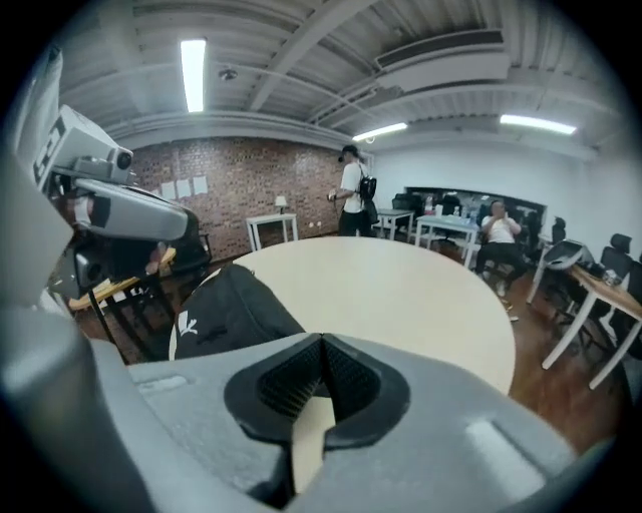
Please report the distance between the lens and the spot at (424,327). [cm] ~27.8 centimeters
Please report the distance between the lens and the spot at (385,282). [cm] ~45.7 centimeters
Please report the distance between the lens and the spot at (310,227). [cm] ~373.5 centimeters
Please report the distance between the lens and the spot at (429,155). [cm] ~290.6 centimeters
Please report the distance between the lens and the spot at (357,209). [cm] ~166.5 centimeters
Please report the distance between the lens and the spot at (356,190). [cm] ~158.5 centimeters
